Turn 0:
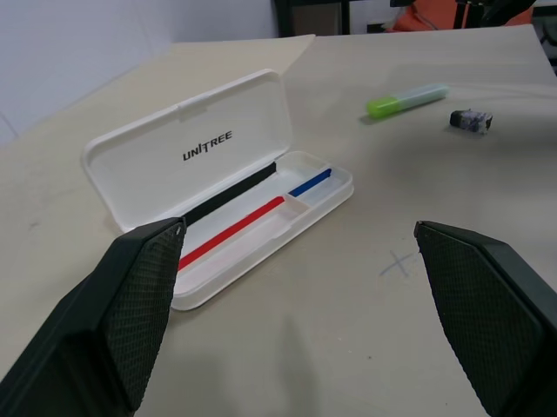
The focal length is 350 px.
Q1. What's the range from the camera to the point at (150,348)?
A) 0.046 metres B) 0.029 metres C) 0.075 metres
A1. C

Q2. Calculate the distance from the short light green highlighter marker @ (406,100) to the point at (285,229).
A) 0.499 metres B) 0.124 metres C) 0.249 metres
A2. C

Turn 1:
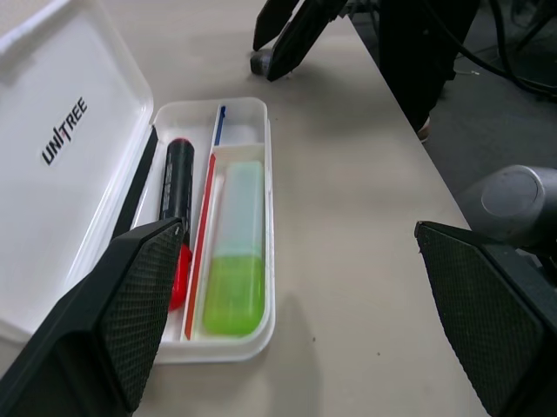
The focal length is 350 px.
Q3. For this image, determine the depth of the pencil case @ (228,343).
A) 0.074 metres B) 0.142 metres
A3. B

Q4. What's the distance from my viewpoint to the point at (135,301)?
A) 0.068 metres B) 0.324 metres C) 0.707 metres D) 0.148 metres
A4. A

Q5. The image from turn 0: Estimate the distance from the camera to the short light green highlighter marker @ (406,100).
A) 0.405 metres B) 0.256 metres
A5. A

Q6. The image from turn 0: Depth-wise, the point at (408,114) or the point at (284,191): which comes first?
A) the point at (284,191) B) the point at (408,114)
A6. A

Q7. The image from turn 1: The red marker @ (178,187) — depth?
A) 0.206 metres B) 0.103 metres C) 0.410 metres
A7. A

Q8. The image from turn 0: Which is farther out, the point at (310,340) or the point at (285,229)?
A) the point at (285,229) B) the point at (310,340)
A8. A

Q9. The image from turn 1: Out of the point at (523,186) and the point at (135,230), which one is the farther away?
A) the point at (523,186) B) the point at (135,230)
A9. A

